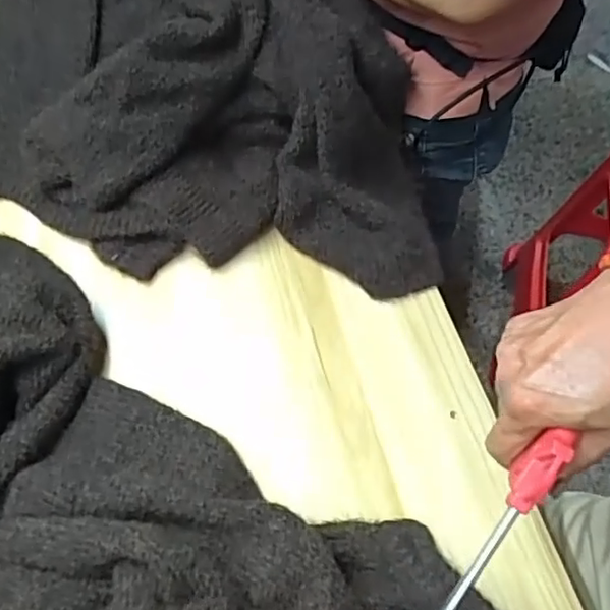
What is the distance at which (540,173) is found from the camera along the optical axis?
1.649m

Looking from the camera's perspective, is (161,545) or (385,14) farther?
(385,14)

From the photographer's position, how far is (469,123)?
74.3cm

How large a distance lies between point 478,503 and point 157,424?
0.273 m

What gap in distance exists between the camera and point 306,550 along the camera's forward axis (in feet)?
1.493

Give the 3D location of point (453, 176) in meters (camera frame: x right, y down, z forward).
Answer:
(0.197, -0.174, 0.817)

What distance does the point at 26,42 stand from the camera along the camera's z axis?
642 mm

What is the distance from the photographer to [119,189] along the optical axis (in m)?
0.603

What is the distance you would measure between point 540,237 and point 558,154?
1.558 ft

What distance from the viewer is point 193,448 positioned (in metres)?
0.511

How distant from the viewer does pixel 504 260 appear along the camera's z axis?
1.529 meters

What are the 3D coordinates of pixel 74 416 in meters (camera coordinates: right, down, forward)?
(-0.199, 0.095, 0.512)

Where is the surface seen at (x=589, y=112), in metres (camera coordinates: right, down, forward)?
(0.819, -0.563, 1.792)

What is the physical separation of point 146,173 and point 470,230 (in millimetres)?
1096

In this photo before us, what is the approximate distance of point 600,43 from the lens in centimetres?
192.1

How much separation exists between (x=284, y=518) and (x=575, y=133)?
1.622 meters

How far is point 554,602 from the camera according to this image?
0.503 meters

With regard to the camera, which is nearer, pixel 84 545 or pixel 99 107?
pixel 84 545

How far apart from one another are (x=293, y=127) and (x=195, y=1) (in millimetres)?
163

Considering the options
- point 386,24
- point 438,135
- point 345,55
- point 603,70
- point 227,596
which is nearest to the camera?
point 227,596

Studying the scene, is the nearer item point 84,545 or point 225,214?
point 84,545

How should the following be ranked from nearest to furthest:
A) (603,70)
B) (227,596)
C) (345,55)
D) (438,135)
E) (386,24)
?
(227,596)
(345,55)
(386,24)
(438,135)
(603,70)

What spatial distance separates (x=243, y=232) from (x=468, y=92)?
0.952 feet
